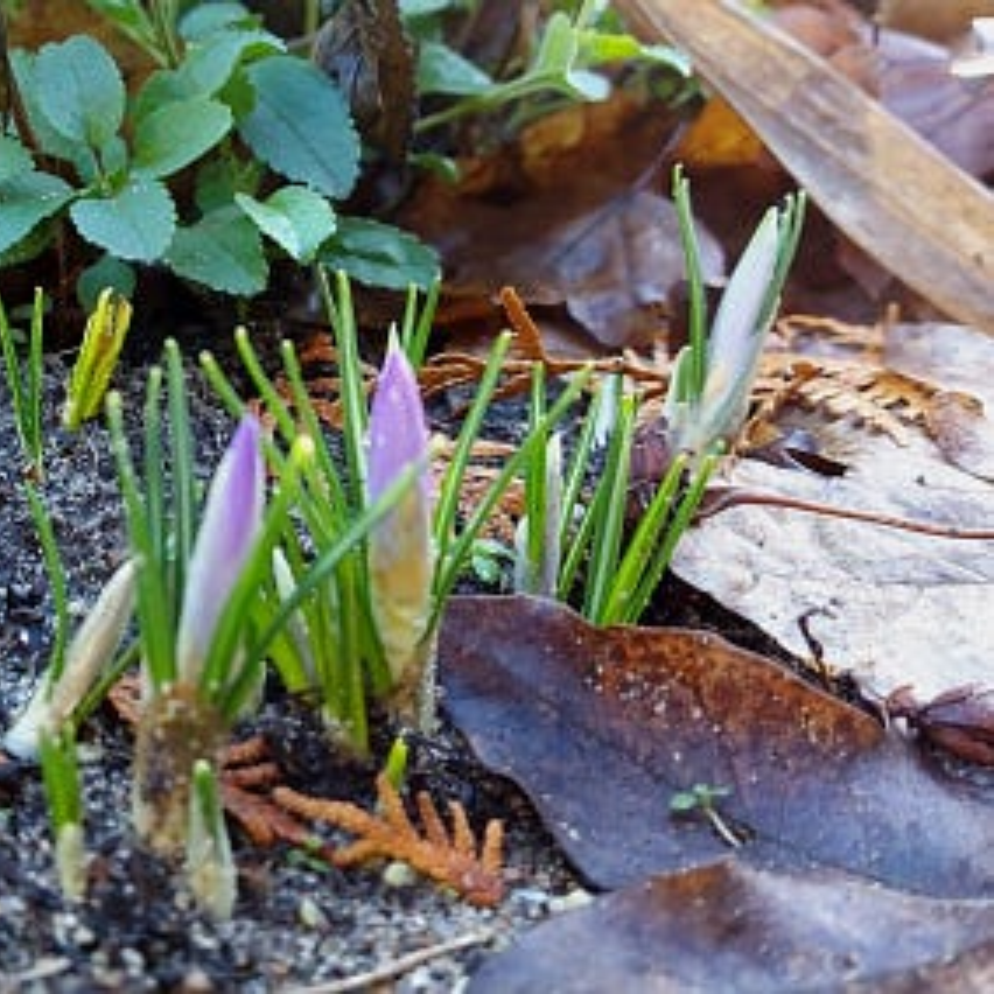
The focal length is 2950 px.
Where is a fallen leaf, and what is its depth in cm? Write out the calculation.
Pixel: (568, 222)
Edges: (404, 208), (715, 243)
Size in pixels = sqrt((715 - 404)^2 + (243 - 208)^2) = 313 px
Physical size ≈ 7.8 cm
Depth = focal length * physical size / size in pixels = 2950 * 7.8 / 313 = 73.5 cm
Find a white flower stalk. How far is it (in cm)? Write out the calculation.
Pixel: (400, 540)
Edges: (393, 337), (414, 726)
Size in pixels = sqrt((414 - 393)^2 + (726 - 337)^2) = 390 px
Physical size ≈ 6.6 cm
Depth = focal length * physical size / size in pixels = 2950 * 6.6 / 390 = 49.9 cm
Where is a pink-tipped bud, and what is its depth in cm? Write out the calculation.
Pixel: (222, 547)
Edges: (183, 680), (253, 418)
Size in pixels = sqrt((253 - 183)^2 + (680 - 418)^2) = 271 px
Physical size ≈ 4.3 cm
Depth = focal length * physical size / size in pixels = 2950 * 4.3 / 271 = 46.8 cm
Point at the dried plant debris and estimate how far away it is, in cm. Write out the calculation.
Pixel: (414, 841)
Edges: (274, 792), (502, 869)
Size in pixels = sqrt((502 - 274)^2 + (869 - 792)^2) = 241 px
Physical size ≈ 4.2 cm
Depth = focal length * physical size / size in pixels = 2950 * 4.2 / 241 = 51.4 cm
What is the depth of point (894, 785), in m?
0.528
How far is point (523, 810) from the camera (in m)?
0.528
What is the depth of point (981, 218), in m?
0.691
